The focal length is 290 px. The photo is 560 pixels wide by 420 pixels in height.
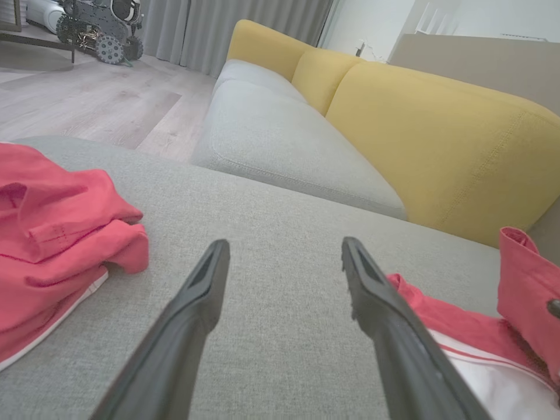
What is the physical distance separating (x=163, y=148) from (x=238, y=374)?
130.2cm

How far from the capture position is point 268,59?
262.9 cm

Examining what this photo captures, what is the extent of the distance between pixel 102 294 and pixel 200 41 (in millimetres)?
3653

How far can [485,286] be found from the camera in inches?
16.02

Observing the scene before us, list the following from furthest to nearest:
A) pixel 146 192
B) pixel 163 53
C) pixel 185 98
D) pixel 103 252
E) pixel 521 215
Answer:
1. pixel 163 53
2. pixel 185 98
3. pixel 521 215
4. pixel 146 192
5. pixel 103 252

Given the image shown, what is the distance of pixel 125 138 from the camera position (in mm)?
1281

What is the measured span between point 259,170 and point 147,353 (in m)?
0.585

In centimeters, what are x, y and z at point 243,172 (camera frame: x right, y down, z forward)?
(-7.9, -8.2, 62.6)

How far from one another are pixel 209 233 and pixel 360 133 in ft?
3.464

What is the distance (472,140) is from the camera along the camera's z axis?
688 millimetres

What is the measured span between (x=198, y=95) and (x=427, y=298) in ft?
8.340

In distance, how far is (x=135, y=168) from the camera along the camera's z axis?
38.0cm

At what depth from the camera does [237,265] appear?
27.4 cm

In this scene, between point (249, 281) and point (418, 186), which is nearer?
point (249, 281)

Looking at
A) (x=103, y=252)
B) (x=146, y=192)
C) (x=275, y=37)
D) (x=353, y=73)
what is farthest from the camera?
(x=275, y=37)

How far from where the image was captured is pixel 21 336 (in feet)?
0.515

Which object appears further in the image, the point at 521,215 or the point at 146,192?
the point at 521,215

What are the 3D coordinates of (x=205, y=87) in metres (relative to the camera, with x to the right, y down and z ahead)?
(-0.712, -1.165, 2.760)

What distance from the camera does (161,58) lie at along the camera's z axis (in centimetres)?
323.9

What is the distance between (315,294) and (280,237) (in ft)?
0.285

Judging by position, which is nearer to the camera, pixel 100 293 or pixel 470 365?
pixel 100 293

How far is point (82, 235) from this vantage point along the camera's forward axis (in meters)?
0.198

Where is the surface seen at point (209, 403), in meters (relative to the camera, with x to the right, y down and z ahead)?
(-0.044, 0.121, 0.171)
